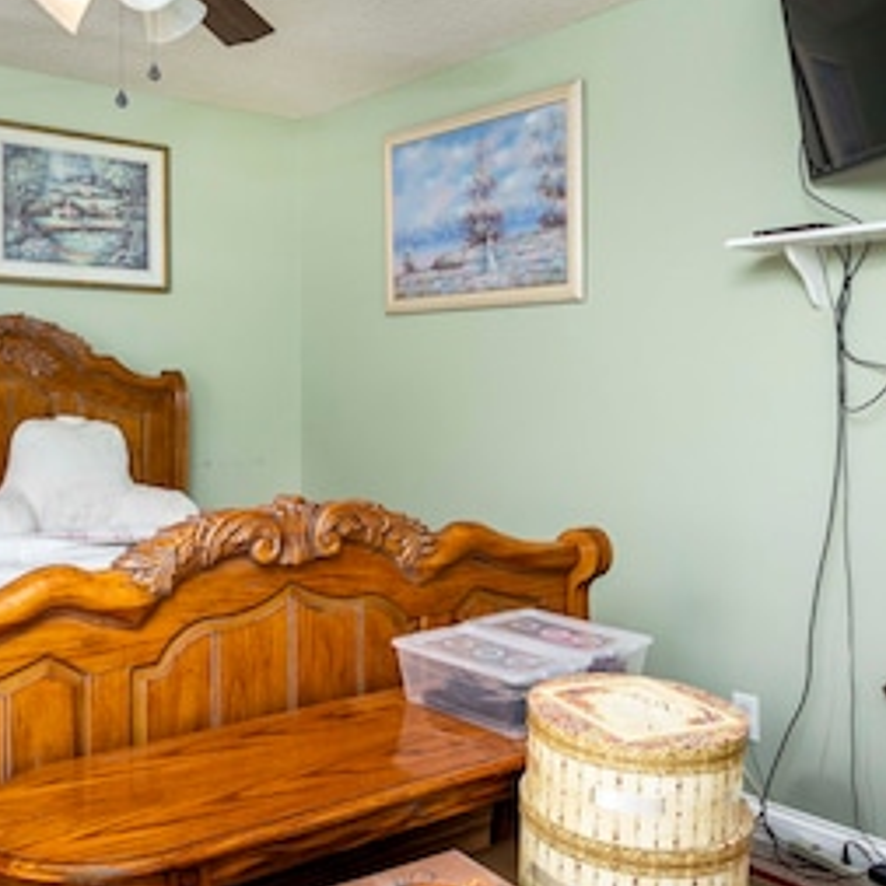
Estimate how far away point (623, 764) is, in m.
1.518
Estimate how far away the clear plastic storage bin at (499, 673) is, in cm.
197.4
